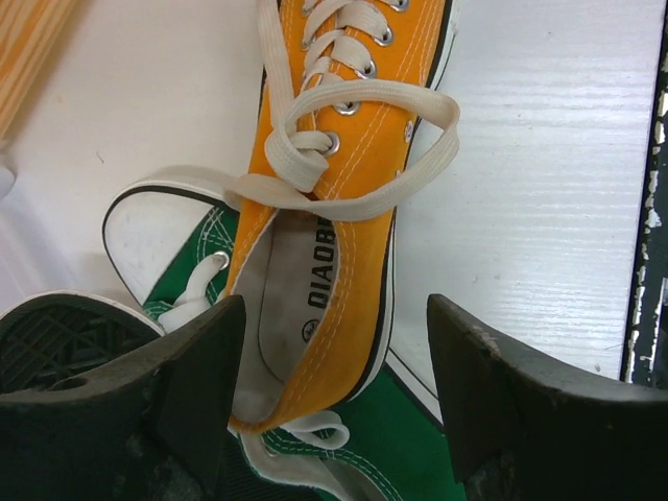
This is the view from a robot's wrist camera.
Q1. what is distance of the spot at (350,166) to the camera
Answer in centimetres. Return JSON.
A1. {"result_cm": 13.9}

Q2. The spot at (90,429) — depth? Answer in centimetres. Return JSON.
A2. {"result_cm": 5.5}

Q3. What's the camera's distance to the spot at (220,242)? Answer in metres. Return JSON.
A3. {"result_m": 0.205}

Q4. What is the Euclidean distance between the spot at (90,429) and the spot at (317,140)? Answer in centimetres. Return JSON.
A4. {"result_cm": 10.4}

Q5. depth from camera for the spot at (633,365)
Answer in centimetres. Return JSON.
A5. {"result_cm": 18.8}

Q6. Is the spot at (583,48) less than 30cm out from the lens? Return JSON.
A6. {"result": true}

